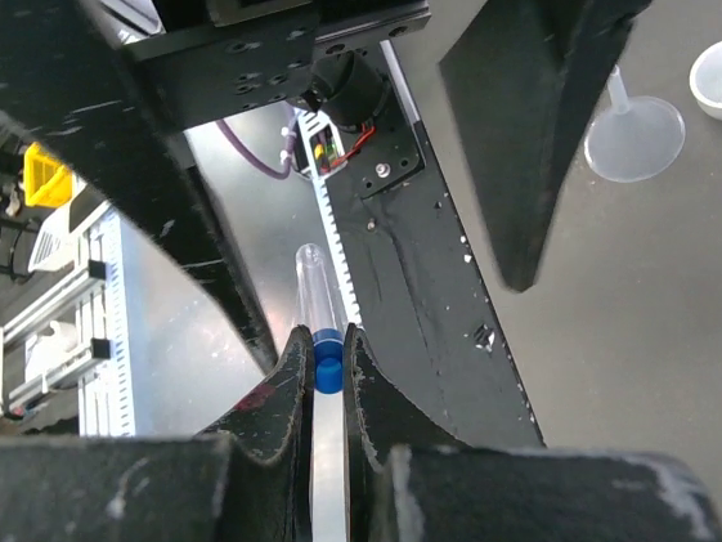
sensor-to-spot at column 557, row 120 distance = 4.6 in
sensor-to-spot at column 708, row 66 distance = 12.4 in
sensor-to-spot at column 422, row 142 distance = 18.2 in
sensor-to-spot at column 333, row 250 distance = 19.4 in
